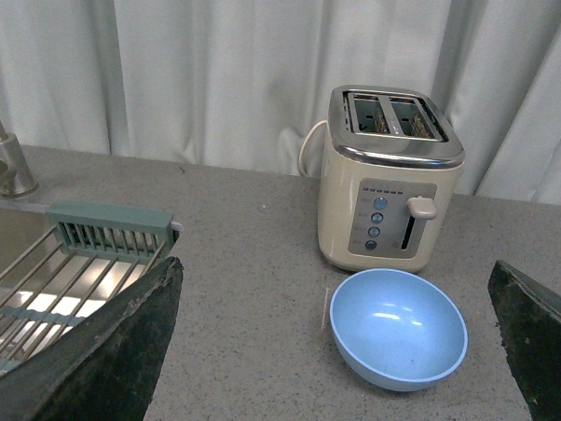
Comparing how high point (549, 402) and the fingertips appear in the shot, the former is lower.
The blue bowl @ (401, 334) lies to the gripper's right.
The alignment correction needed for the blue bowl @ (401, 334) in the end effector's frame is 10.5 centimetres to the right and 26.8 centimetres down.
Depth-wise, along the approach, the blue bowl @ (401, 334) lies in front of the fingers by 20.6 centimetres.
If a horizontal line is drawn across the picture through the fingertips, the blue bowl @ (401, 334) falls below it.
